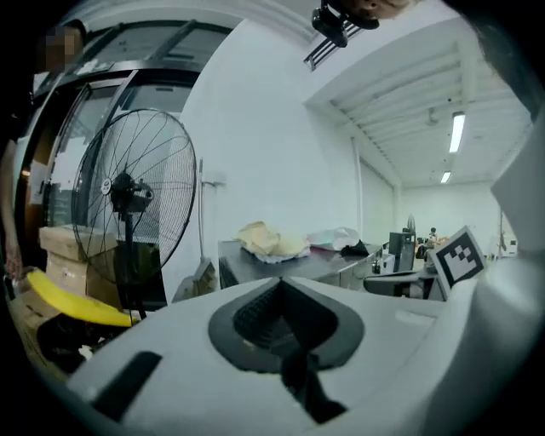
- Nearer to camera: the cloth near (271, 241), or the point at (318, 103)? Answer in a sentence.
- Between the cloth near (271, 241) and the point at (318, 103), the one that comes first in depth is the cloth near (271, 241).
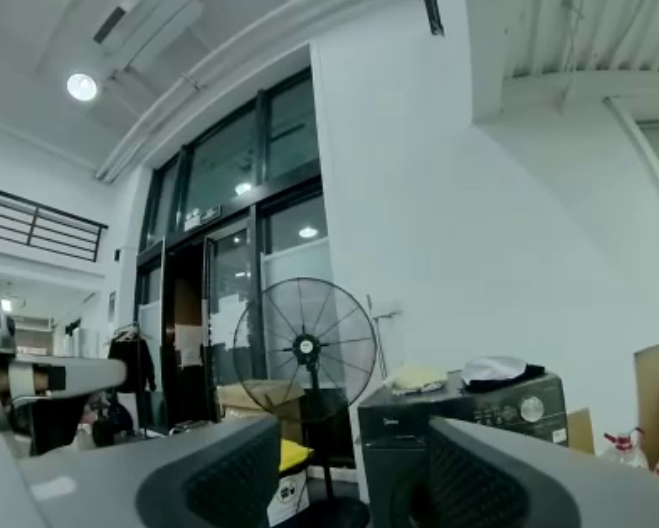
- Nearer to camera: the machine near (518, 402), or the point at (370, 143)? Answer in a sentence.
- Between the machine near (518, 402) and the point at (370, 143), the one that comes first in depth is the machine near (518, 402).
